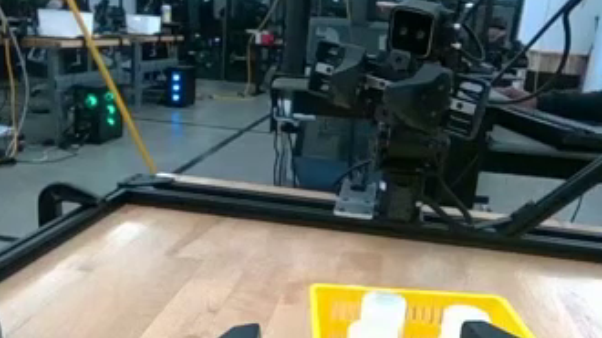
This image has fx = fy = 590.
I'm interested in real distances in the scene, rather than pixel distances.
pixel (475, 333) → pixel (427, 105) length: 472 millimeters
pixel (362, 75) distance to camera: 588 millimeters
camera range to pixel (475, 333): 96 millimeters
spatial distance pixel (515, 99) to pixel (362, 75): 806 millimeters
